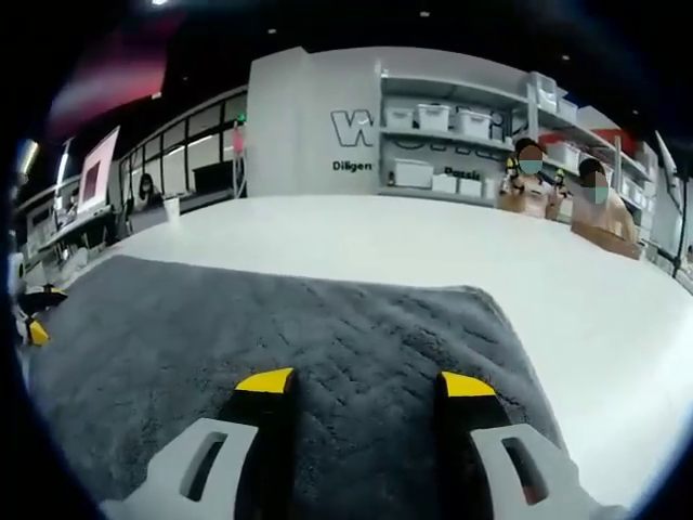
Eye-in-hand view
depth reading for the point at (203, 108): 269.7 cm
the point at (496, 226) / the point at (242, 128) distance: 325.2 cm
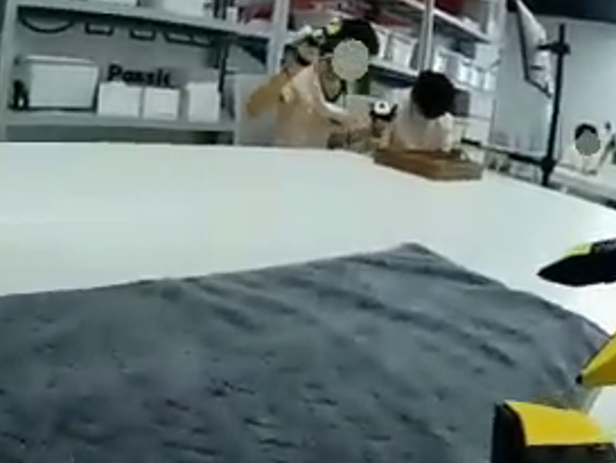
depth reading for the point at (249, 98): 189.5 cm
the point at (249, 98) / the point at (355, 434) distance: 178.0 cm
